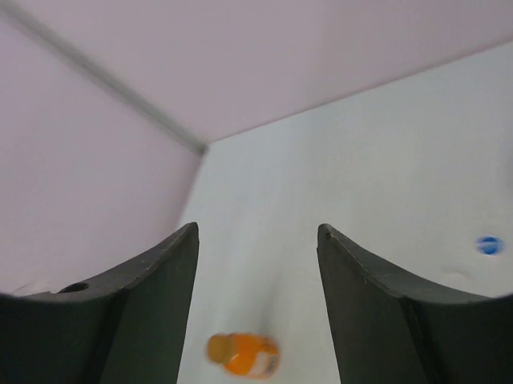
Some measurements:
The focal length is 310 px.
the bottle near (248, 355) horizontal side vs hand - Left
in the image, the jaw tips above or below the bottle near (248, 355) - Above
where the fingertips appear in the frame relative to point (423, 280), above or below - Above
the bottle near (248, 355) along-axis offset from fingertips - 2.2 cm
